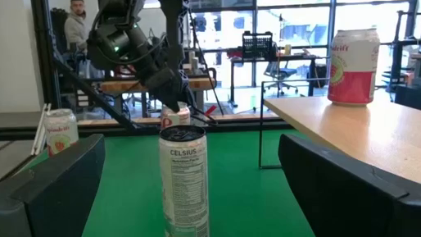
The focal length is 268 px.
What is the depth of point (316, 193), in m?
0.085
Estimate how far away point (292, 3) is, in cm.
420.3
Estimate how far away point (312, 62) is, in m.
3.879
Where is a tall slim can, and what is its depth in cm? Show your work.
Position in the image: (183, 187)
Edges: (162, 189), (207, 187)
Size in pixels = sqrt((207 - 162)**2 + (189 - 187)**2) = 45 px
Real size ~ 4.9 cm
Depth = focal length * real size / size in pixels = 268 * 4.9 / 45 = 29.2 cm
